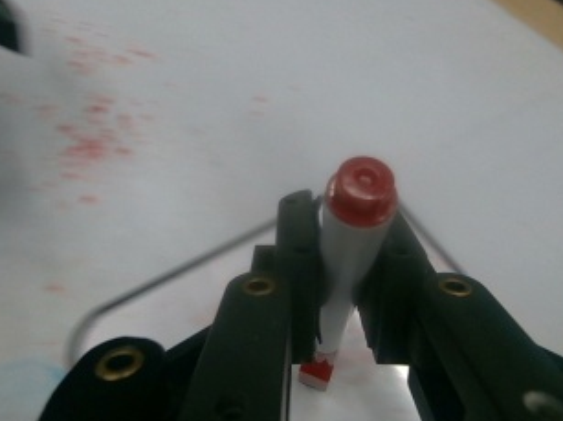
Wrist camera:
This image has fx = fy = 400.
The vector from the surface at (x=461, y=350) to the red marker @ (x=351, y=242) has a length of 2.7 cm.
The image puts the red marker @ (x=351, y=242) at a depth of 7.5 cm.
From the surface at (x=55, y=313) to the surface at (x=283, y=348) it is 14.2 cm.
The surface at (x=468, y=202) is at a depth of 20.9 cm.
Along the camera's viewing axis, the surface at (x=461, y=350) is 5.7 cm out.
